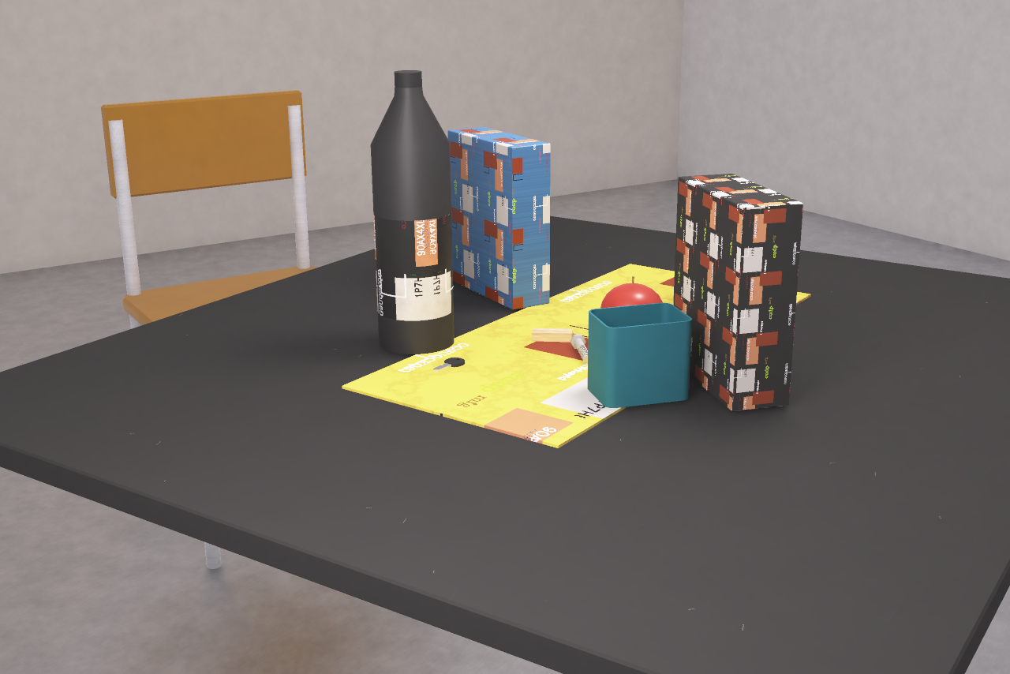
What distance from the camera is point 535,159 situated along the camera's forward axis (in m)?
1.481

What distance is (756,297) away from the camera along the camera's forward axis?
1.163 m

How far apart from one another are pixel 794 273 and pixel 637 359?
17.3cm

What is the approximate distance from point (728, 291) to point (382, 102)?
405.0cm

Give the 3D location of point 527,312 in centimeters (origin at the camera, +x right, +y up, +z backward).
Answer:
(2.8, 3.1, -151.7)

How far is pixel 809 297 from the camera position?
1.580m

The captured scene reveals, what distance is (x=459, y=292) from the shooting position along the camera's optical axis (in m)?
1.614

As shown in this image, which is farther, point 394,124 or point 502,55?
point 502,55

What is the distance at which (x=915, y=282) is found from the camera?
1.641 m

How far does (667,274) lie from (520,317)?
28.6 cm

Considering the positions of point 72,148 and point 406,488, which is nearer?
point 406,488

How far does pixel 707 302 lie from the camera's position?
4.033 ft

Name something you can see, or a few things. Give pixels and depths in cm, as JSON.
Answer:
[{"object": "box", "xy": [501, 215], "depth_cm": 150.9}, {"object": "bottle", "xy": [413, 224], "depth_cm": 131.9}]

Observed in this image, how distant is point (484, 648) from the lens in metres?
2.069

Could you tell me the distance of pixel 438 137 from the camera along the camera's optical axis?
131.2cm

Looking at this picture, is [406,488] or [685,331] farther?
[685,331]

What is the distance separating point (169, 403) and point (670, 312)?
527 mm

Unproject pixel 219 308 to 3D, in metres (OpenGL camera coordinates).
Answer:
(-0.368, 0.036, -1.550)
